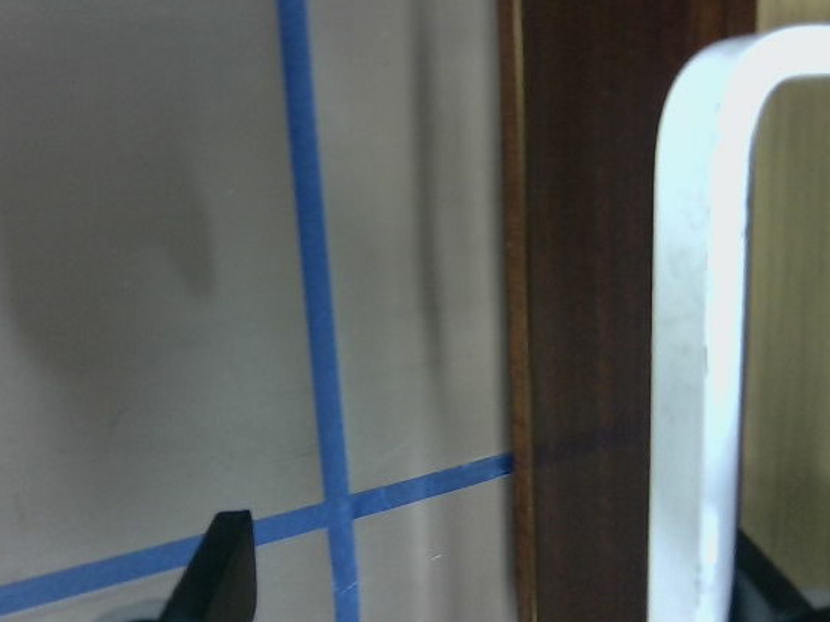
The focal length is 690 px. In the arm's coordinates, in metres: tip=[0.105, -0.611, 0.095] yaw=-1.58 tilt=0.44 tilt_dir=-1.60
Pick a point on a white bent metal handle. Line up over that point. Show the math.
White bent metal handle: at (720, 91)
Spot straight below the gripper: (324, 405)
Gap right in the picture ≈ 0.028 m
Gap up in the picture ≈ 0.092 m
Picture right, in the arm's axes = (cos(yaw), sin(yaw)) = (cos(-1.58), sin(-1.58)) = (-0.009, -1.000)
Picture up, in the arm's axes = (-sin(yaw), cos(yaw)) = (1.000, -0.009)
Move = gap right * picture right + gap up * picture up = 0.028 * (-0.009, -1.000) + 0.092 * (1.000, -0.009) = (0.092, -0.029) m
Goal = tip + move = (0.105, -0.611) + (0.092, -0.029) = (0.197, -0.640) m
Length of the move = sqrt(0.092^2 + (-0.029)^2) = 0.096 m
Lined up to begin with (within 0.02 m)? 0.096 >= 0.02, so no
